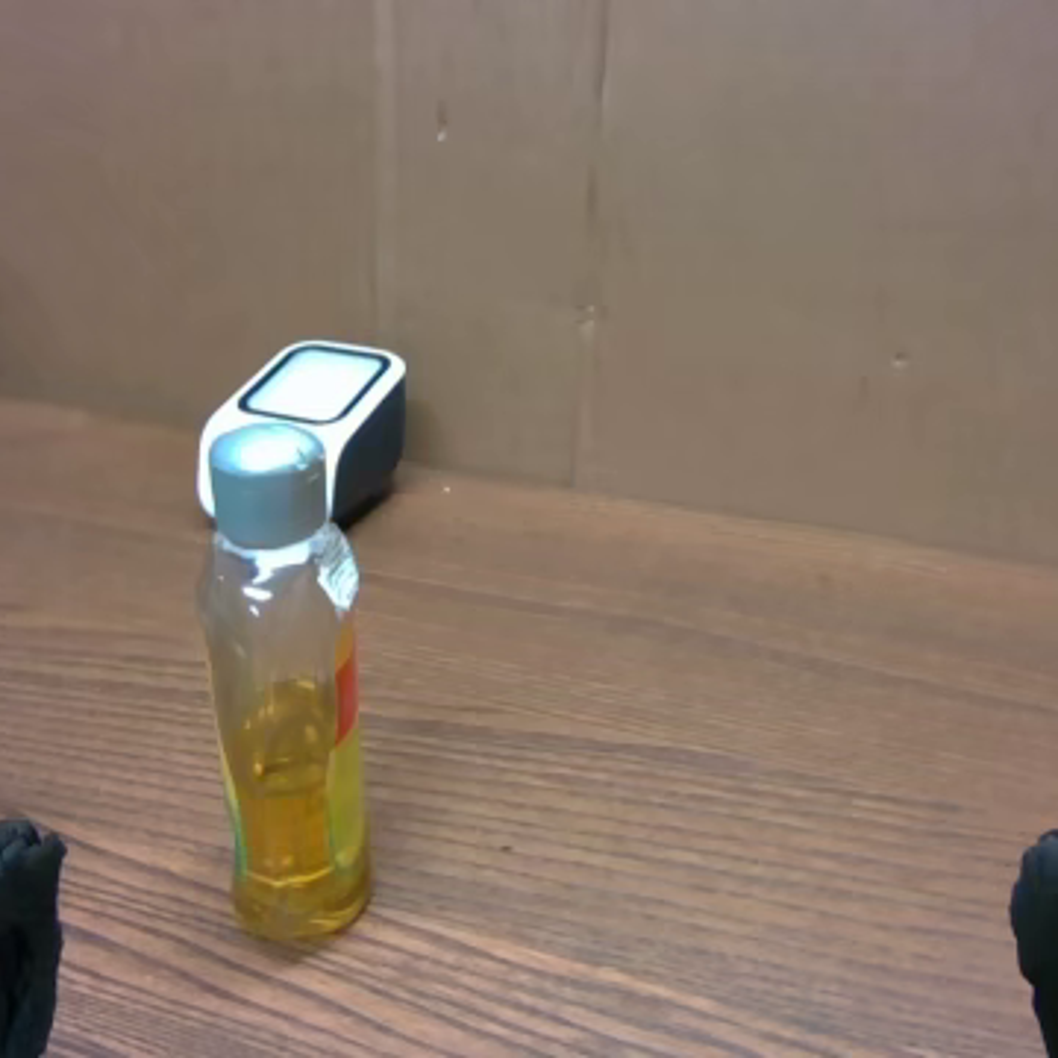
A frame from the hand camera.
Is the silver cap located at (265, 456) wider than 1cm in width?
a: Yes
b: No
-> a: Yes
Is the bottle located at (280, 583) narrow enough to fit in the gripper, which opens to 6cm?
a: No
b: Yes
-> b: Yes
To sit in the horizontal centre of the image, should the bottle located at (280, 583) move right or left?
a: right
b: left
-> a: right
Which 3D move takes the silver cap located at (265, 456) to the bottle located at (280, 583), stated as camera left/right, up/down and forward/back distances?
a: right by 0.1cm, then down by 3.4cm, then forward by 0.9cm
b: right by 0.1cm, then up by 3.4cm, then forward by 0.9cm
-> a: right by 0.1cm, then down by 3.4cm, then forward by 0.9cm
